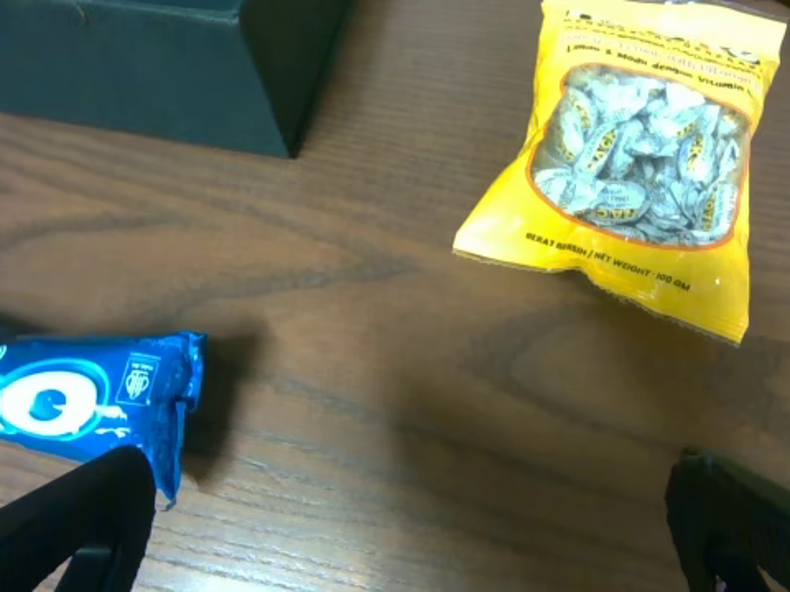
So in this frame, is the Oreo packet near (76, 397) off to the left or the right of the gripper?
Left.
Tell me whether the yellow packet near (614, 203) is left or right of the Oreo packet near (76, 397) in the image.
Right.
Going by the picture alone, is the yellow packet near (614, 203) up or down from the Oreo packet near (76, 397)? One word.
Up.
